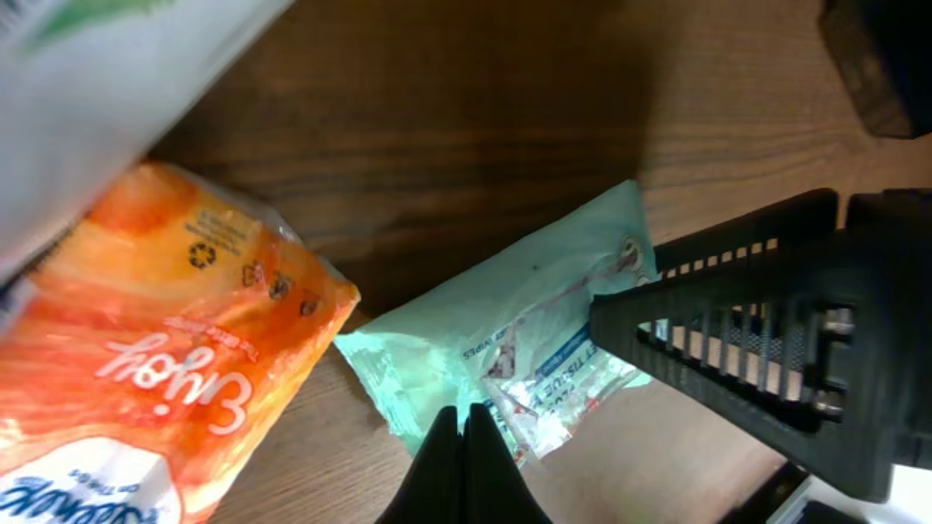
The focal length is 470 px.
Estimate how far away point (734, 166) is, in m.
0.24
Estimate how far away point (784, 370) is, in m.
0.12
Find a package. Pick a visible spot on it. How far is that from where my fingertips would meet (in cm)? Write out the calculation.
Where the fingertips would meet: pixel (463, 429), depth: about 9.5 cm
Package: pixel (487, 342), depth: about 13.4 cm
Forward = object depth - fingertip depth = 13.4 - 9.5 = 3.9 cm
Right of the fingertips: about 0.6 cm
Down from the fingertips: about -1.1 cm
Distance = sqrt(forward^2 + right^2 + down^2) = sqrt(3.9^2 + 0.6^2 + (-1.1)^2) = 4.1 cm
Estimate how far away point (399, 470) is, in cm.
16.7
